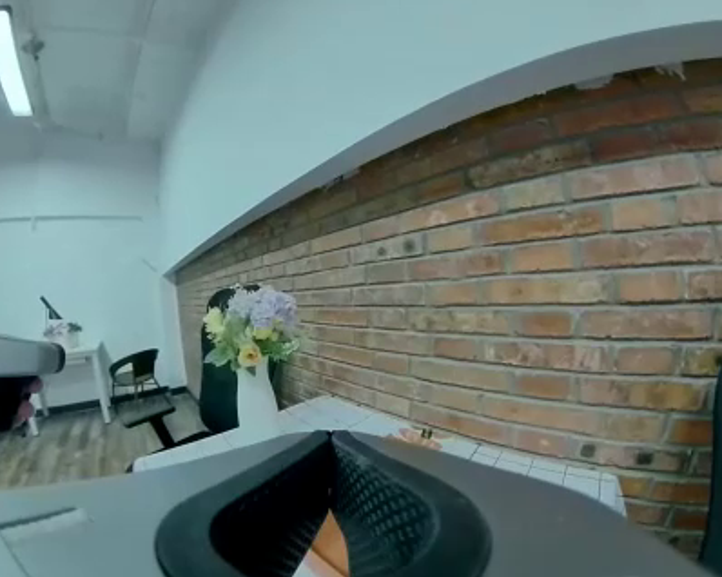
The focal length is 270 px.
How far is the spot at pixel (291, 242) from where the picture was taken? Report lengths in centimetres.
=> 99.6
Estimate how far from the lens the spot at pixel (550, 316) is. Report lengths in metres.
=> 0.449
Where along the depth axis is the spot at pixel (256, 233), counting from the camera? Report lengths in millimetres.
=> 1191
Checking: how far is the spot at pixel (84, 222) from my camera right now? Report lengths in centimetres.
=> 205.2
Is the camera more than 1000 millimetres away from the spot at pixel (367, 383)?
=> nope
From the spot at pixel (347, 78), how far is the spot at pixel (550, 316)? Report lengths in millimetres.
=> 663
